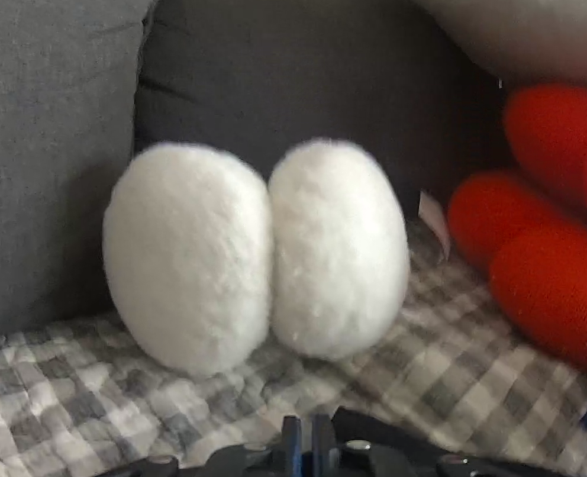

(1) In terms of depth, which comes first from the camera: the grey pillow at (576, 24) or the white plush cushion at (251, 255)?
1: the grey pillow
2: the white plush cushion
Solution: 2
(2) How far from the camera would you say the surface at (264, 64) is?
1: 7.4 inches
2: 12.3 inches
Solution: 2
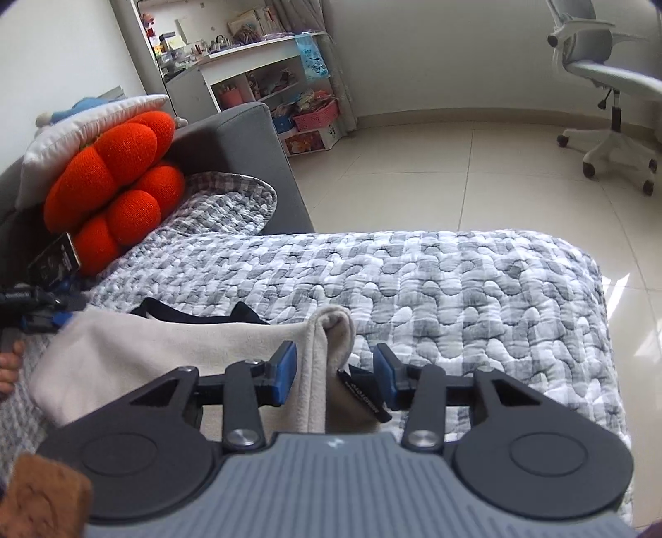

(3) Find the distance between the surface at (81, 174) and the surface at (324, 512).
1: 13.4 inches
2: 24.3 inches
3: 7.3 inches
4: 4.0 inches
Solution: 2
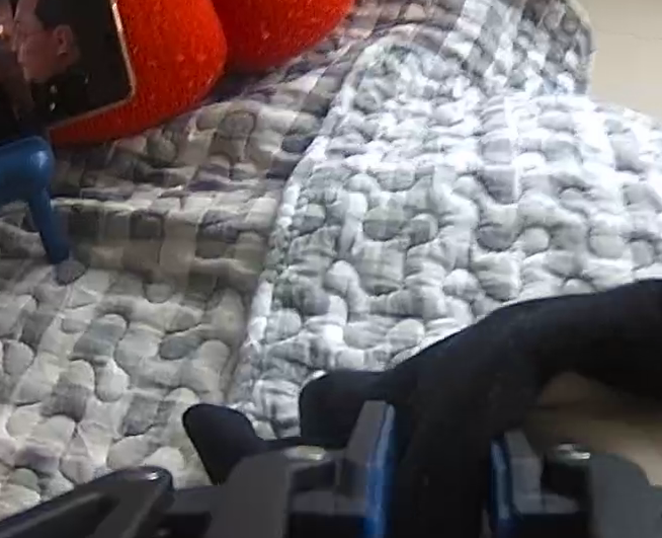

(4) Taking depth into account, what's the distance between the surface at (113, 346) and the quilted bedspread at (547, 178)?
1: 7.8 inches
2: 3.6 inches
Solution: 1
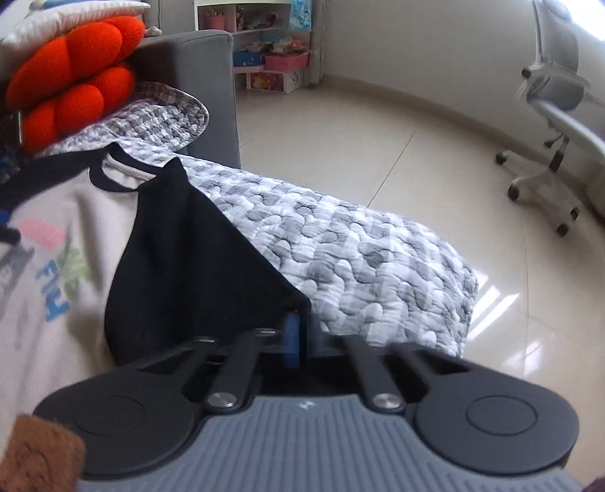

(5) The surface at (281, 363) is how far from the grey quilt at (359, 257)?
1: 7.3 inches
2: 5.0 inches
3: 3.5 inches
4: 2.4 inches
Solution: 2
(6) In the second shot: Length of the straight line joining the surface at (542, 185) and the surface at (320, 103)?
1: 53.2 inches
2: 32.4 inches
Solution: 1
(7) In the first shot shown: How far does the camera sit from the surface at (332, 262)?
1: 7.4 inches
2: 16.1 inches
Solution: 1
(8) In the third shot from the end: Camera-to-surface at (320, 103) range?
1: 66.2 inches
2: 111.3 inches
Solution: 1
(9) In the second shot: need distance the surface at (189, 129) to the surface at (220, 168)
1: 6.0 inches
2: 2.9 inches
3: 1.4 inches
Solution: 1
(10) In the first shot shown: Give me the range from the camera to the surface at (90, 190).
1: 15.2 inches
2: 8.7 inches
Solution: 2
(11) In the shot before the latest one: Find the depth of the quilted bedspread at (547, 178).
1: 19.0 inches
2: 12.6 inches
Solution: 2
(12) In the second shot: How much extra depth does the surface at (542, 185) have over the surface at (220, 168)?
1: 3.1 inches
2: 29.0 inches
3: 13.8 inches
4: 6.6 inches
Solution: 3
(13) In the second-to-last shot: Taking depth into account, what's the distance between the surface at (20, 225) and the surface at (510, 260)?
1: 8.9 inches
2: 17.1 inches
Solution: 1
